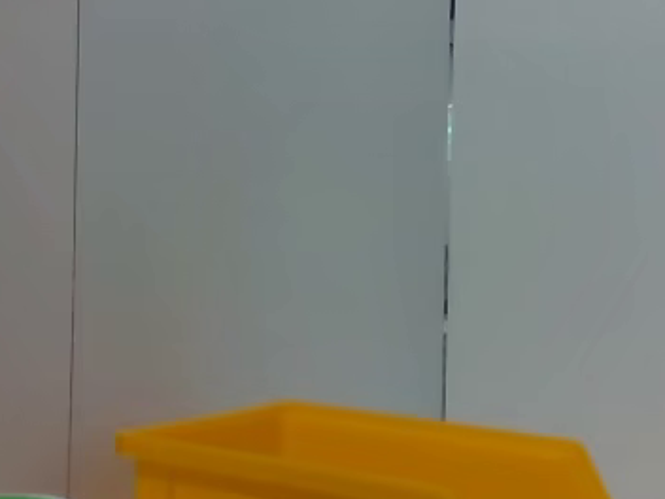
### How much further from the camera does pixel <373, 254> appear to be than pixel <34, 433> in mm?
256 mm

### How much further from the camera does pixel <533, 380> appear to be than pixel <306, 426> in mm?
239 mm

### Tell me which of pixel <569, 4> and pixel <231, 148> sits nearer to the lens.
Pixel <231, 148>

### I'm wondering how far pixel <373, 254> is from pixel <335, 40>. Use mm.
156 mm

### Measure the straight-line distance from pixel <569, 4> to pixel <533, 380>. Use mm.
286 mm

